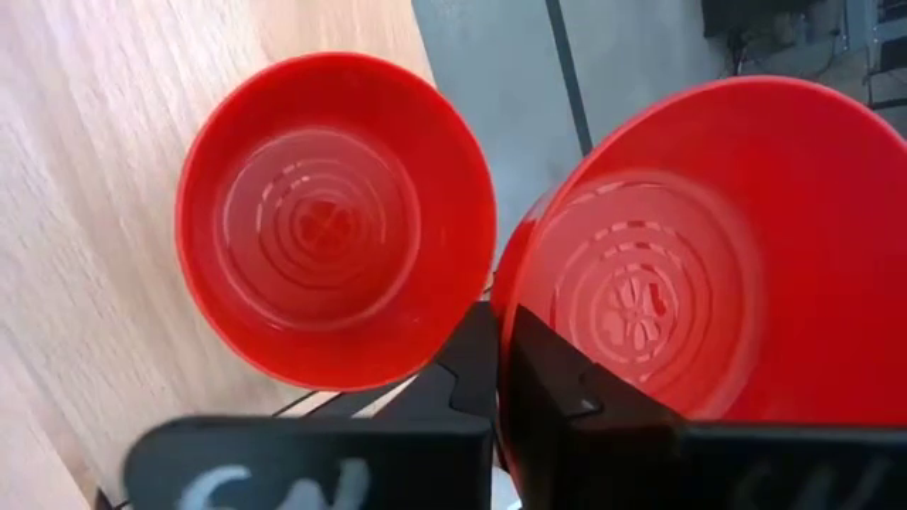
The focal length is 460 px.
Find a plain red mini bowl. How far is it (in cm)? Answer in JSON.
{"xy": [335, 199], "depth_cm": 21.3}
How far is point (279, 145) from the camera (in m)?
0.200
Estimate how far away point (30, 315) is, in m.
0.162
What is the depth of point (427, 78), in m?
0.260
